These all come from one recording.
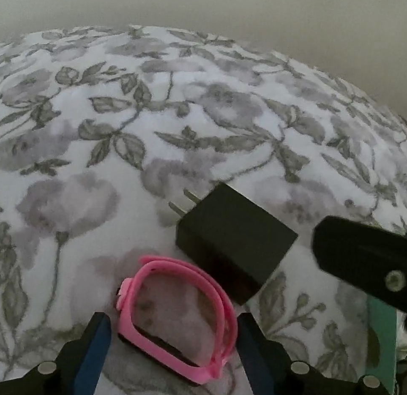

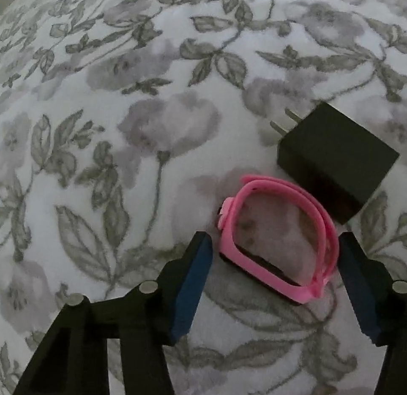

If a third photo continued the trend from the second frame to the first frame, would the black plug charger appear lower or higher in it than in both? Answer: Lower
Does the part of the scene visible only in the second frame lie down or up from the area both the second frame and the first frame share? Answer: Down
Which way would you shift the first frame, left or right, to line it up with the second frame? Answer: Right
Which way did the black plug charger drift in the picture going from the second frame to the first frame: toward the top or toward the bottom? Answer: Toward the bottom
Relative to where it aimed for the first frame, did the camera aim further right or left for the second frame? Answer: Left
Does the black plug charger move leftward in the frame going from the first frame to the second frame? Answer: No
